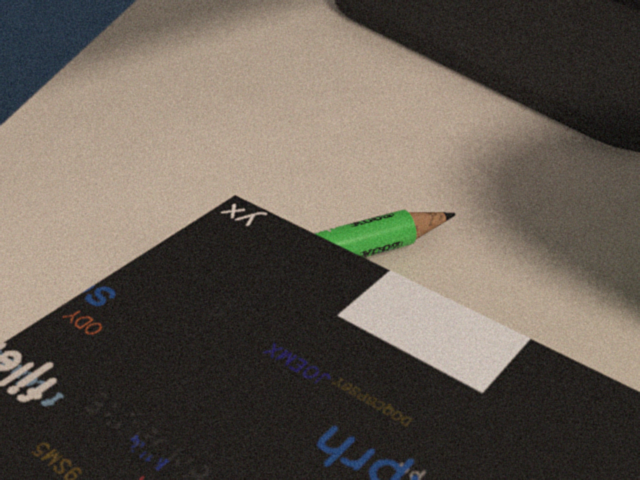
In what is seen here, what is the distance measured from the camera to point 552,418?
154 millimetres

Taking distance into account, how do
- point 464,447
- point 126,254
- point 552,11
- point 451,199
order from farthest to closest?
point 552,11
point 451,199
point 126,254
point 464,447

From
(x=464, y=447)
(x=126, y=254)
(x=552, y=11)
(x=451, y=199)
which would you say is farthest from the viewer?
(x=552, y=11)

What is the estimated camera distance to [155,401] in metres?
0.156

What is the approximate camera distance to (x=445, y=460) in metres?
0.147

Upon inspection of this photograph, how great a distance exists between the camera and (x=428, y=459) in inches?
5.78

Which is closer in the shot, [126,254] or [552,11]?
[126,254]

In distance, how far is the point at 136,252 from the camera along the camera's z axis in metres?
0.245

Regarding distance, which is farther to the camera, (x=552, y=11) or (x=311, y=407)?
(x=552, y=11)

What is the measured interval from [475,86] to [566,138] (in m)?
0.044

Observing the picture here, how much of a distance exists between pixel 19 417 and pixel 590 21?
27.5 centimetres

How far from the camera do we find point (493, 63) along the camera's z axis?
31.8 centimetres

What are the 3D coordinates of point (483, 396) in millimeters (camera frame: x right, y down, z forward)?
(29, 27, 158)

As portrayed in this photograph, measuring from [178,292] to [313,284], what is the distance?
0.027 meters

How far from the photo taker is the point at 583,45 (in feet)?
1.086

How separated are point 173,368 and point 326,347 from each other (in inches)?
1.11

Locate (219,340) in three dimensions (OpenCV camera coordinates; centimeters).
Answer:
(-1.9, 1.9, 16.8)

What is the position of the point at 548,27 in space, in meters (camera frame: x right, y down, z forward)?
(0.087, -0.081, 0.343)

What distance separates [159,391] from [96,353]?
16mm

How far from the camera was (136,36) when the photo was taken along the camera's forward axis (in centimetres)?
35.4

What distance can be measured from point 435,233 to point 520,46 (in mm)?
110

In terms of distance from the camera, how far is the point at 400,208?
26.3cm

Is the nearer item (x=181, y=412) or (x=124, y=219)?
(x=181, y=412)
